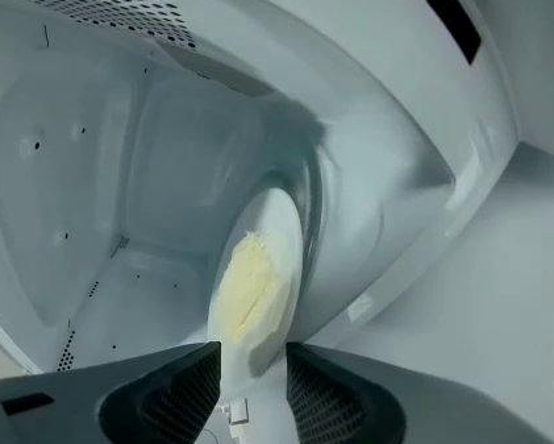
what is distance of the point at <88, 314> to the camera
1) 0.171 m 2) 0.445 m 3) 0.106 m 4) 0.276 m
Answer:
1)
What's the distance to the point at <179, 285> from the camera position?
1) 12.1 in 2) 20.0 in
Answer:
1)
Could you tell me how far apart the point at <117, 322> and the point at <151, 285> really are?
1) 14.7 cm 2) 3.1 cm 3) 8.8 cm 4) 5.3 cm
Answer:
3)
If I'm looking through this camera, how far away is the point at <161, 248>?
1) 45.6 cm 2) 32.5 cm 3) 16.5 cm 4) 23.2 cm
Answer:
2)
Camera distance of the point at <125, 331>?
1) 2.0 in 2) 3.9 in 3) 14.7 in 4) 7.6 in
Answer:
4)
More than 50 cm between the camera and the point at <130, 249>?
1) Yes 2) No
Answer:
2)
